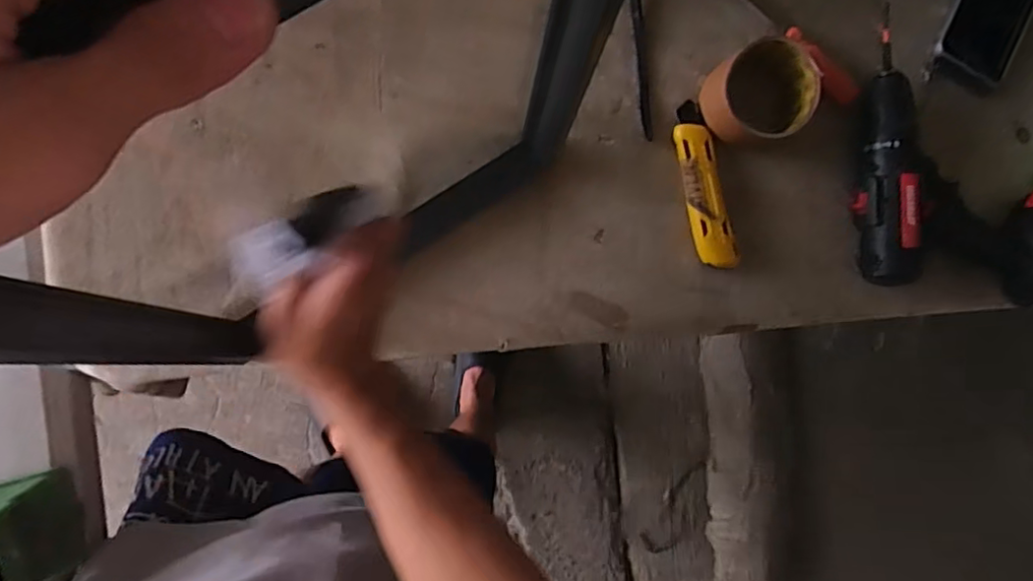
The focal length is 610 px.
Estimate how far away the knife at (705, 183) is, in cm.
52.7
